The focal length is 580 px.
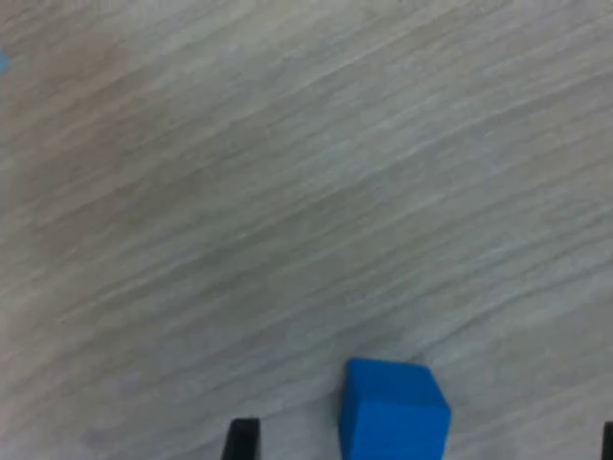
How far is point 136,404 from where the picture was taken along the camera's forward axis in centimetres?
18.0

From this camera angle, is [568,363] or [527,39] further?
[568,363]

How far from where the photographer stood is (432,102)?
0.161 meters

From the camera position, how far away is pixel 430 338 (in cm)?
17.8

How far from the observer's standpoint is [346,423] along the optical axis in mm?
168

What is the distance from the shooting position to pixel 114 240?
0.168 meters

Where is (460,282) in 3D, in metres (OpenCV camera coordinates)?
(0.046, 0.015, 0.174)

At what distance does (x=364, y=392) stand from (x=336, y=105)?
7.8 centimetres

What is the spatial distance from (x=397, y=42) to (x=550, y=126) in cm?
4.9

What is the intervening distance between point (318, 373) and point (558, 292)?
7.6cm

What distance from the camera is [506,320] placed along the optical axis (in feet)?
0.581

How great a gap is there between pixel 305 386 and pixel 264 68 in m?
0.095

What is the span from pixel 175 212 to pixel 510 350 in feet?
0.355

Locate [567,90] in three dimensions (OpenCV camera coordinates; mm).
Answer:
(72, -39, 162)

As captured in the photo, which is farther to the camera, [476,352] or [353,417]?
[476,352]

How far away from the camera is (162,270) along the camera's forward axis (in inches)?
6.70

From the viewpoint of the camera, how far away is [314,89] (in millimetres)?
159

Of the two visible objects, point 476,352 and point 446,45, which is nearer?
point 446,45

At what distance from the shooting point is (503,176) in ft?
0.547

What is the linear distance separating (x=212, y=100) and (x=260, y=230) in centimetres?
3.8

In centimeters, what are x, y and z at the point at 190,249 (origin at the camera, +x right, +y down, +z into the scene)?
(-3.3, 0.5, 16.9)
